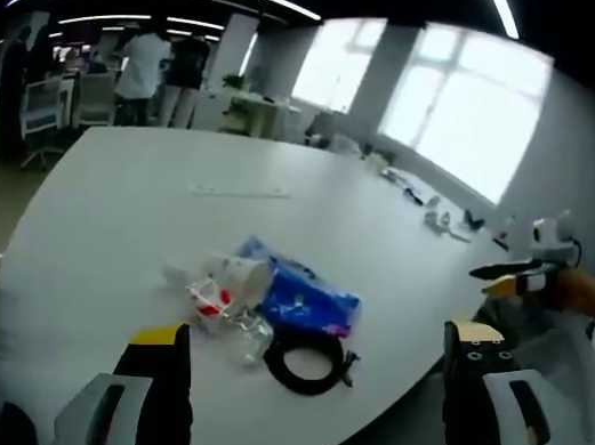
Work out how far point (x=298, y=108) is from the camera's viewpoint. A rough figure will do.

356 cm, roughly.

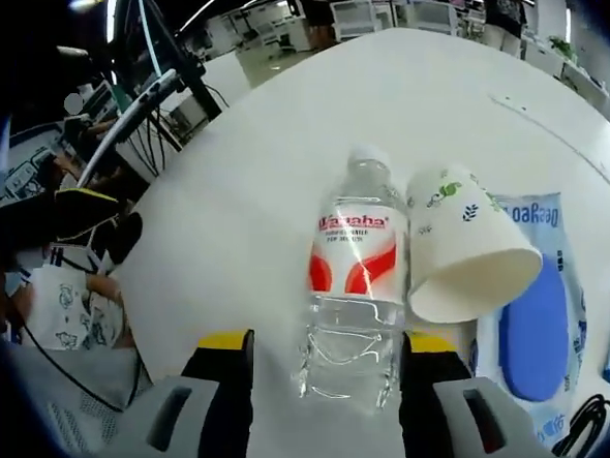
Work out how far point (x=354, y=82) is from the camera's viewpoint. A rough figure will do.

29 cm, roughly.

